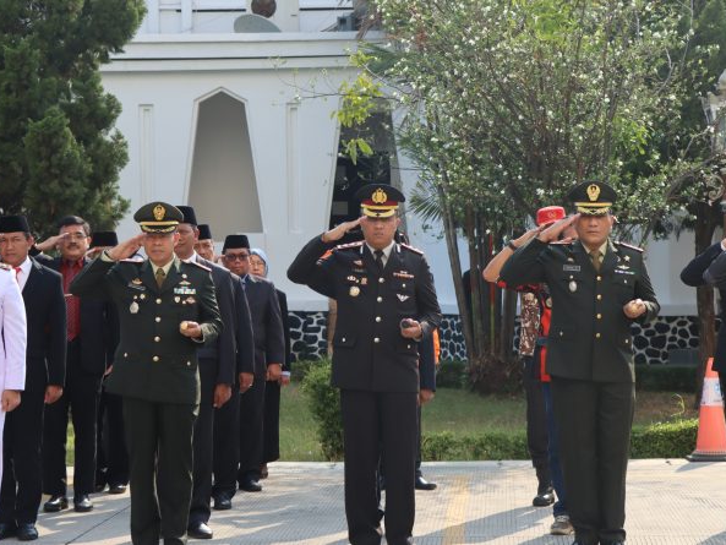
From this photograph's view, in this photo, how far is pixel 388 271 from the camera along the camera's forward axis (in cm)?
796

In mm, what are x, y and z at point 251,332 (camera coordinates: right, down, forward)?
(-766, 412, 9493)

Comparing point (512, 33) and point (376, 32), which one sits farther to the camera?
point (376, 32)

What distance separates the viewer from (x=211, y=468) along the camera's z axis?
8901mm

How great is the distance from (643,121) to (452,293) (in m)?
9.25

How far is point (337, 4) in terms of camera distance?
27.4 m

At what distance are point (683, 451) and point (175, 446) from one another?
749 centimetres

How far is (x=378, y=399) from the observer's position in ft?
26.0

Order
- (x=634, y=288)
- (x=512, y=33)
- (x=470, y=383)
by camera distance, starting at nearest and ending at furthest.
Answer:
(x=634, y=288)
(x=512, y=33)
(x=470, y=383)

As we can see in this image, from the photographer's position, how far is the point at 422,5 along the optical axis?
15884 mm

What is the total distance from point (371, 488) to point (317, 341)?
56.4ft

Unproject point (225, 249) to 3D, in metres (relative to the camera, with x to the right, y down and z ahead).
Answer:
(-1.09, -0.19, 10.99)

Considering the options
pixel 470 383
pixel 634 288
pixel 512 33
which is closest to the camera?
pixel 634 288

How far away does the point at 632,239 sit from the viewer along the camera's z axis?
1856 cm

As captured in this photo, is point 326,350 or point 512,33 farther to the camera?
point 326,350

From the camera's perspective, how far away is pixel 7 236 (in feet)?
30.1

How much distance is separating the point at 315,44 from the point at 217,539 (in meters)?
17.1

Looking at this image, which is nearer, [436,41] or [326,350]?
[436,41]

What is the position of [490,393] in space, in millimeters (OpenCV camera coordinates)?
(2000, 1903, 21653)

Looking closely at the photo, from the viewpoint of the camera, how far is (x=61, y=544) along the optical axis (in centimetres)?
849

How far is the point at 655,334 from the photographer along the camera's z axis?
24417 mm

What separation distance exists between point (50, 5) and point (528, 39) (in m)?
5.71

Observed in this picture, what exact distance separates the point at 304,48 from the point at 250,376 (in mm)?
16129
